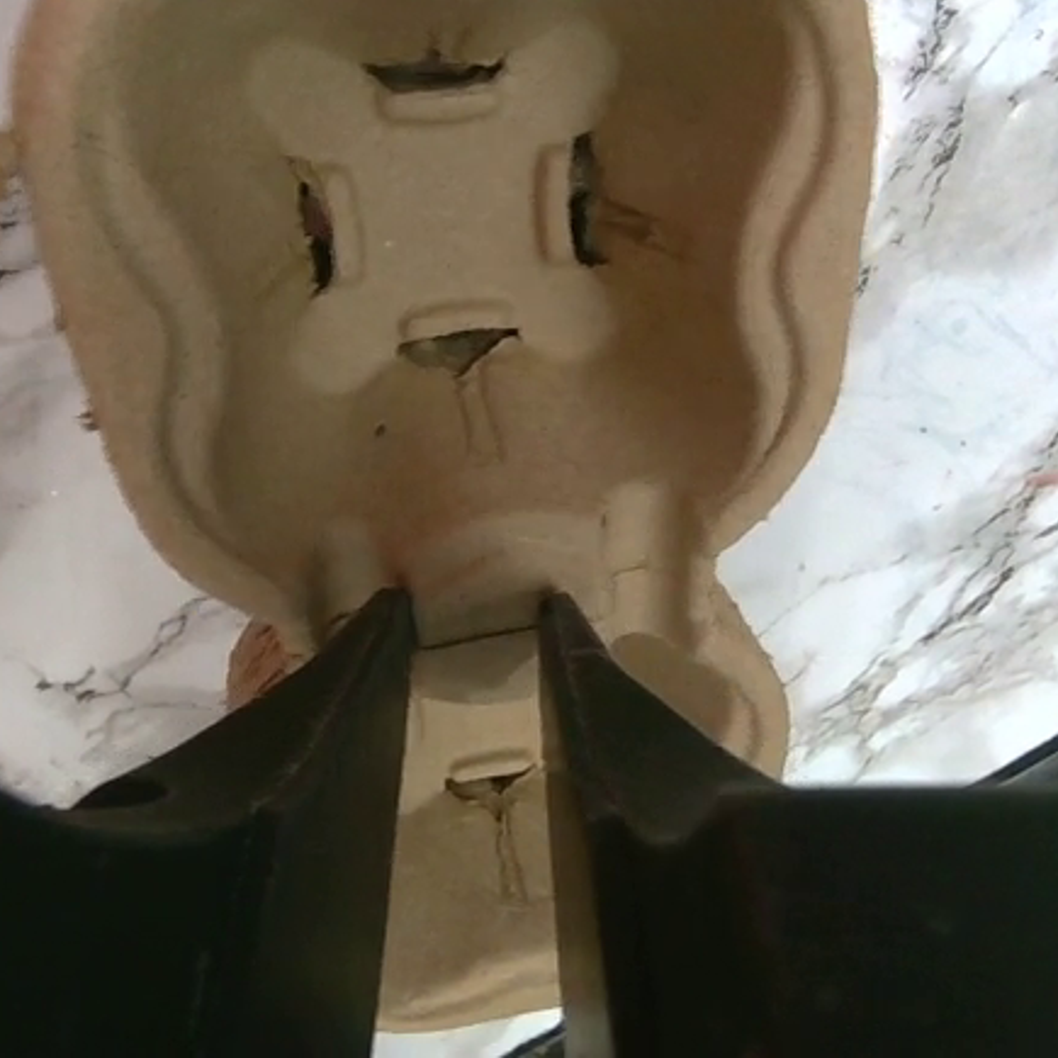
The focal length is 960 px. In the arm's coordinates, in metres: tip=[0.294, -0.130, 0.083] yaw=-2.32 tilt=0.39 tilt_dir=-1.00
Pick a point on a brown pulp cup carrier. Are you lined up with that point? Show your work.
Brown pulp cup carrier: at (451, 200)
Going straight down, the gripper lands at: (474, 605)
Gap right in the picture ≈ -0.002 m
Gap up in the picture ≈ 0.056 m
Picture right, in the arm's axes = (cos(yaw), sin(yaw)) = (cos(-2.32), sin(-2.32)) = (-0.681, -0.732)
Picture up, in the arm's axes = (-sin(yaw), cos(yaw)) = (0.732, -0.681)
Move = gap right × picture right + gap up × picture up = -0.002 × (-0.681, -0.732) + 0.056 × (0.732, -0.681) = (0.042, -0.037) m
Target = tip + move = (0.294, -0.130) + (0.042, -0.037) = (0.336, -0.167) m
Length of the move = √(0.042² + (-0.037)²) = 0.056 m
Lined up (within 0.02 m)? 0.056 ≥ 0.02, so no
